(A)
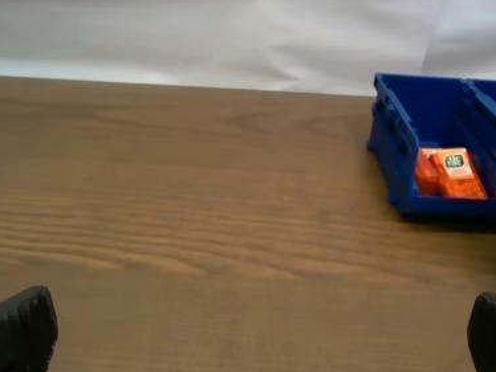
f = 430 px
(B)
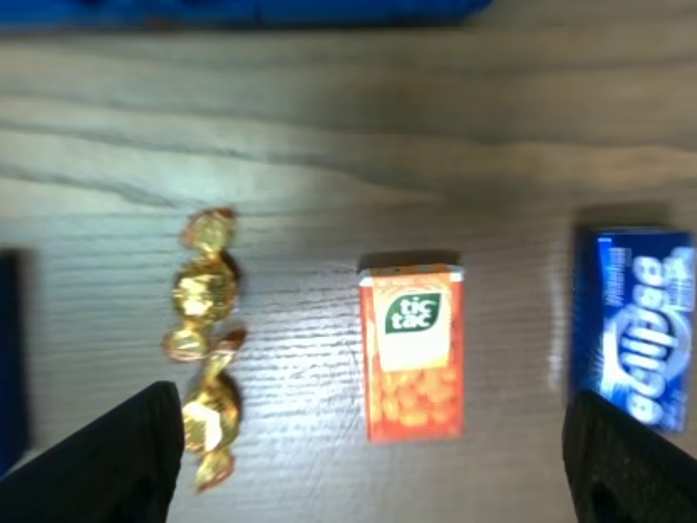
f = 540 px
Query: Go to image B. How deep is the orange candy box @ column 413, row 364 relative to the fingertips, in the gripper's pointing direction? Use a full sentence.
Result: The approach-axis offset between the TCP and the orange candy box @ column 413, row 364 is 8.6 centimetres.
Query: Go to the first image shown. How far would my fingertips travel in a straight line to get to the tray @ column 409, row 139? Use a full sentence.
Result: The Euclidean distance from the gripper fingertips to the tray @ column 409, row 139 is 30.6 centimetres.
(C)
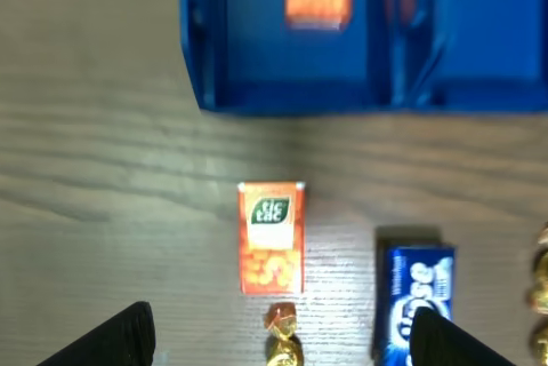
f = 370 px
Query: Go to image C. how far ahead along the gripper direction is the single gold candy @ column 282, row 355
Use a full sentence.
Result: For the fingertips to be even with the single gold candy @ column 282, row 355, the arm must advance 8.0 centimetres.
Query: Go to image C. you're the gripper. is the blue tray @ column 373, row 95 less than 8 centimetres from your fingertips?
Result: no
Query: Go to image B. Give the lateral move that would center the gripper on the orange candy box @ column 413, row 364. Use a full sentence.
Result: The left/right displacement of the orange candy box @ column 413, row 364 relative to the tool tip is 1.3 centimetres to the right.
